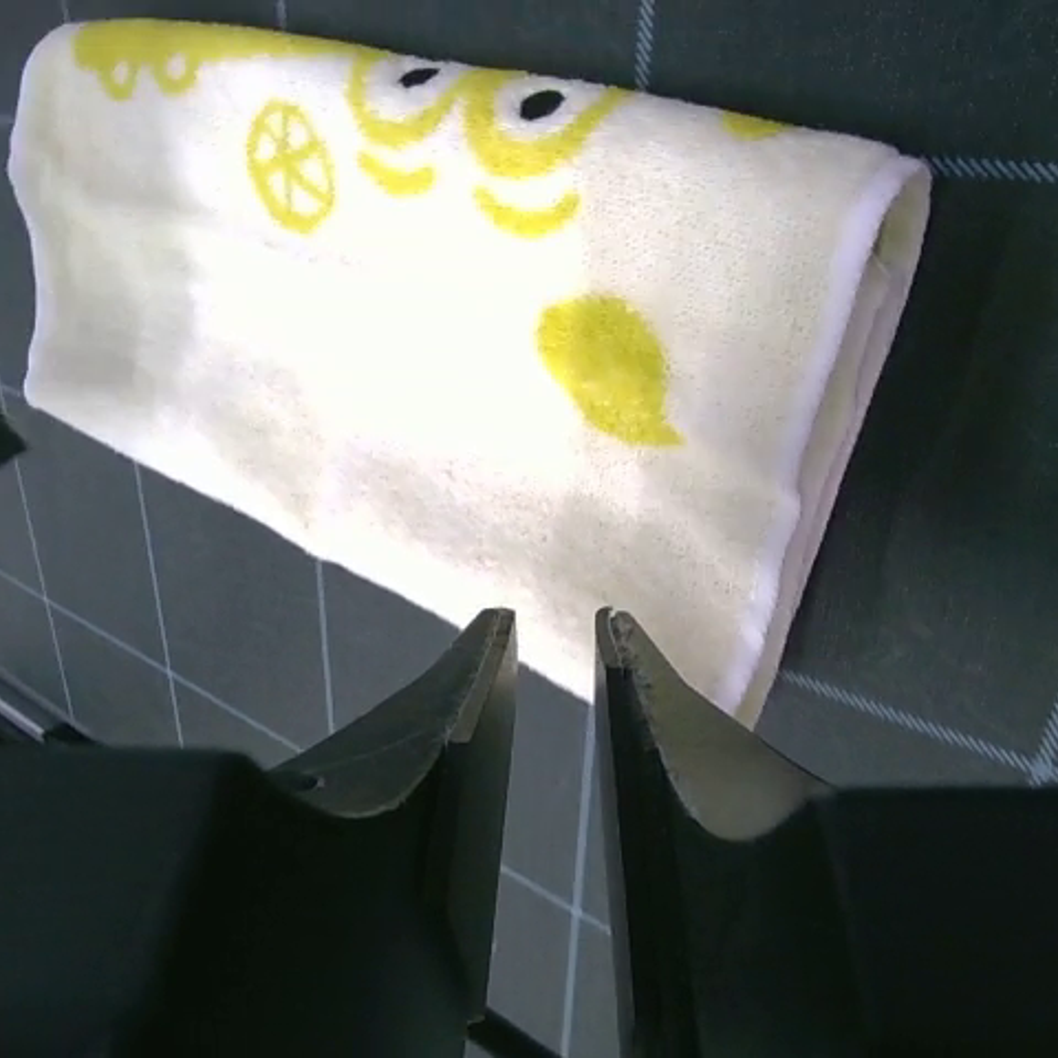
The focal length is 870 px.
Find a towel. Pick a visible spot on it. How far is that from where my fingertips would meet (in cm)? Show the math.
Where the fingertips would meet: at (551, 632), depth ≈ 14.9 cm
Towel: at (527, 342), depth ≈ 18.3 cm
Forward = object depth - fingertip depth = 18.3 - 14.9 = 3.4 cm
Right of the fingertips ≈ -0.6 cm
Down from the fingertips ≈ -5.7 cm
Total distance = sqrt(forward^2 + right^2 + down^2) = sqrt(3.4^2 + (-0.6)^2 + (-5.7)^2) = 6.7 cm
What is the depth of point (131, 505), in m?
0.346
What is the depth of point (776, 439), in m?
0.155
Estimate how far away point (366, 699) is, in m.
0.293
